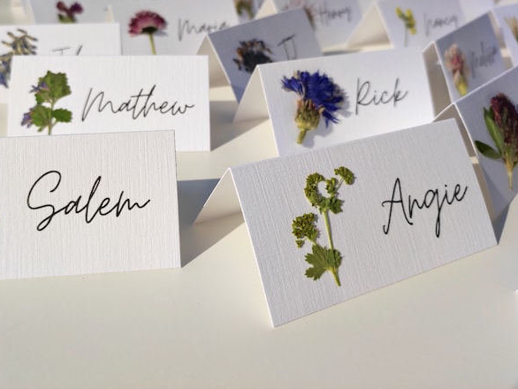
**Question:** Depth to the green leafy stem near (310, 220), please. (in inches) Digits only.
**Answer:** 16.4

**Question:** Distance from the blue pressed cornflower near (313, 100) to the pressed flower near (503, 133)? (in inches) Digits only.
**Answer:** 3.1

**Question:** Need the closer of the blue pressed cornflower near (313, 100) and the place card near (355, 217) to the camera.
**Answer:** place card

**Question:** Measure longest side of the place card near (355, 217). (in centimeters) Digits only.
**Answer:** 9.8

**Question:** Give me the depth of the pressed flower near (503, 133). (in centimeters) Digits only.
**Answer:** 49.0

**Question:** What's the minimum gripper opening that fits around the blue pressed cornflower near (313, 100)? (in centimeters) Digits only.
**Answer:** 2.3

